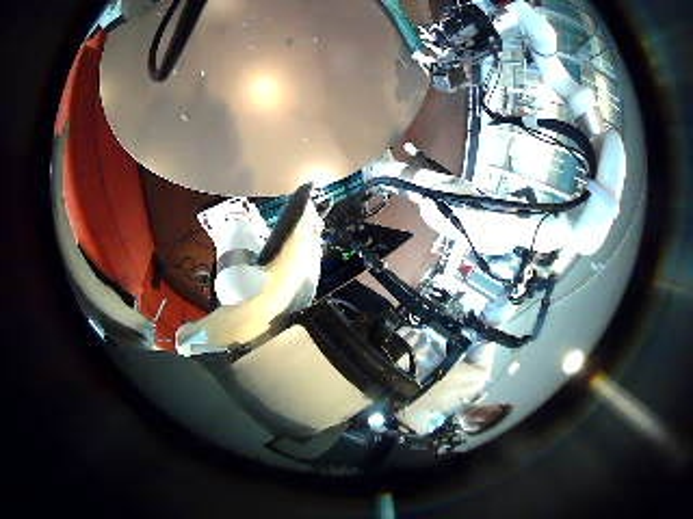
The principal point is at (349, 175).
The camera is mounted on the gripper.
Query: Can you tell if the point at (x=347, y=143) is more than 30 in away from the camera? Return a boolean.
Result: false
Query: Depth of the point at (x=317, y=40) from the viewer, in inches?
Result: about 10.0 in
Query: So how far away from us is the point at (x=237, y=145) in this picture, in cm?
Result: about 24.3 cm
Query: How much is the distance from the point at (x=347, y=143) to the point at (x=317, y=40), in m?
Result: about 0.226 m
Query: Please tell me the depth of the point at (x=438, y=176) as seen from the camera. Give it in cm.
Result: about 35.4 cm
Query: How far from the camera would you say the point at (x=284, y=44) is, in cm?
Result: about 22.7 cm
